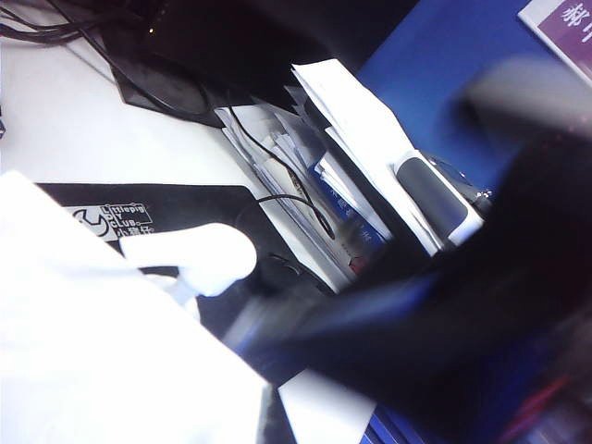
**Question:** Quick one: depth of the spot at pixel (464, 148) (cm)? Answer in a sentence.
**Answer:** In camera coordinates, the spot at pixel (464, 148) has a depth of 65.2 centimetres.

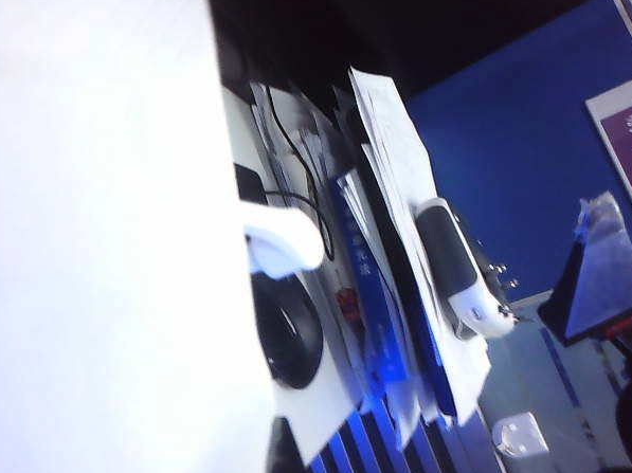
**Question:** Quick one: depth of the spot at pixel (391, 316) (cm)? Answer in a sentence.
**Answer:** In camera coordinates, the spot at pixel (391, 316) has a depth of 49.4 centimetres.

